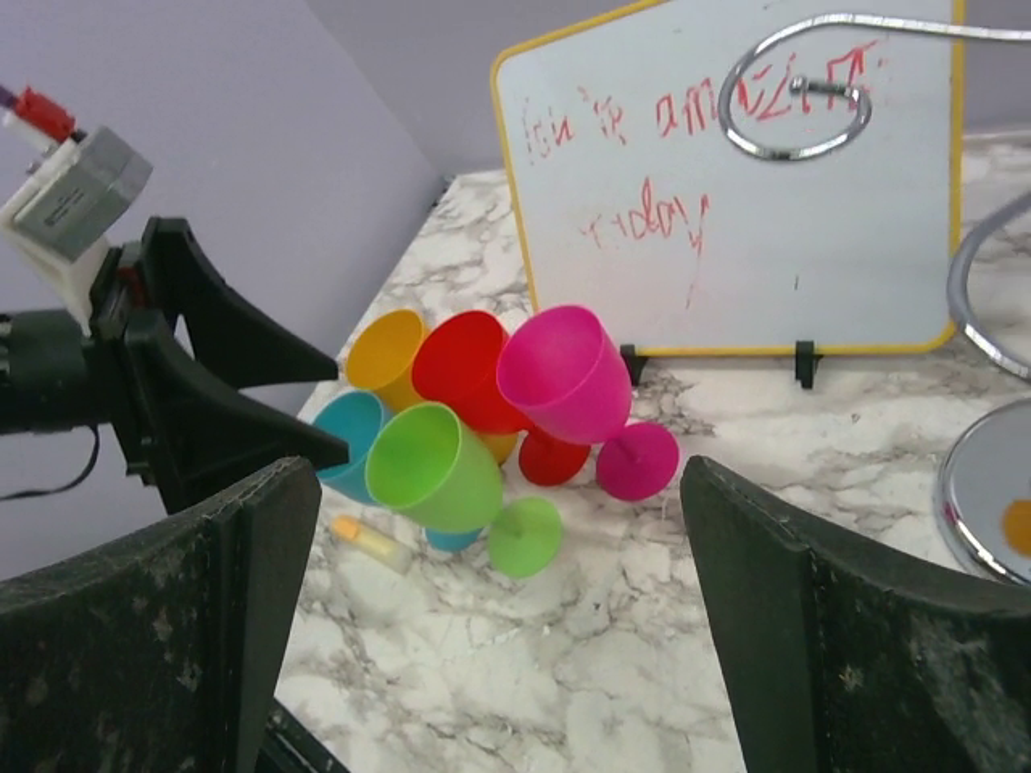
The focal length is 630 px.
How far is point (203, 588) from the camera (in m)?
0.096
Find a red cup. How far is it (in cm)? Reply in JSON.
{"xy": [456, 361], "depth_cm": 52.6}
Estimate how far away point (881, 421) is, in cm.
46.2
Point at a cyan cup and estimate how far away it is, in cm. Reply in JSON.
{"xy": [356, 417], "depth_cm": 53.9}
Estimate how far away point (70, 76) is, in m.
0.645
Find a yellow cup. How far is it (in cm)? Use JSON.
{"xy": [380, 358], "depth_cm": 57.2}
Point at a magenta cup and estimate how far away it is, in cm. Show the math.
Position in the image: (564, 374)
Edges: (520, 328), (620, 428)
Apparent span = √((620 - 520)² + (428 - 328)²) = 141 px
True span ≈ 10.2 cm
Distance = focal length × true span / apparent span = 630 × 10.2 / 141 = 45.6 cm
